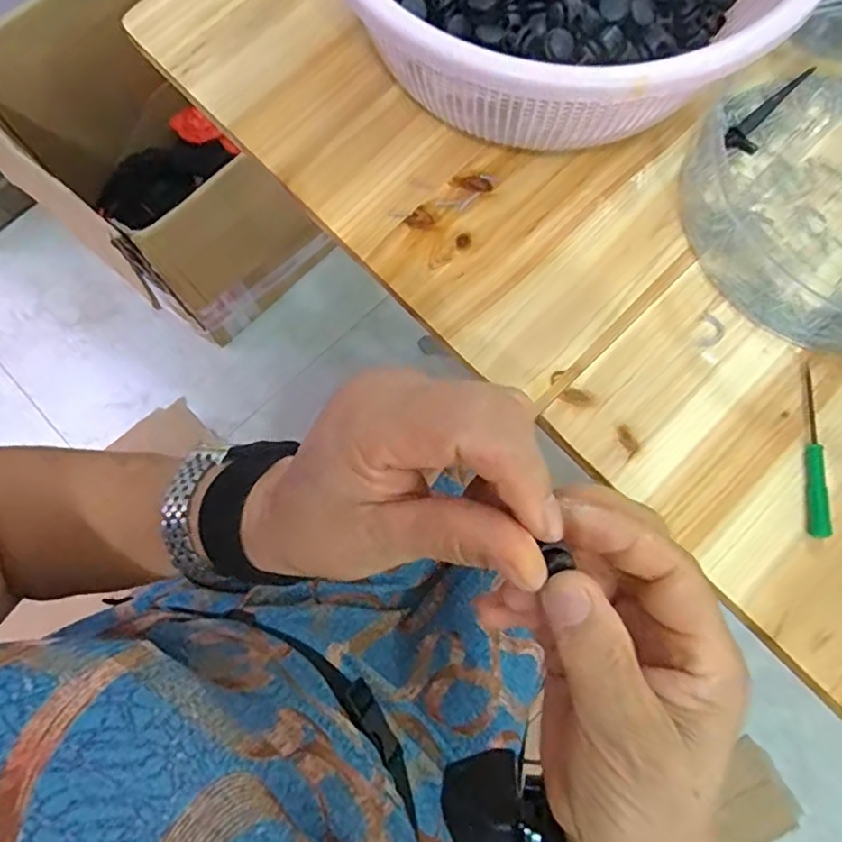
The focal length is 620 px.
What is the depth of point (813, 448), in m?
0.335
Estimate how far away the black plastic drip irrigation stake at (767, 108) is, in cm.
38.8
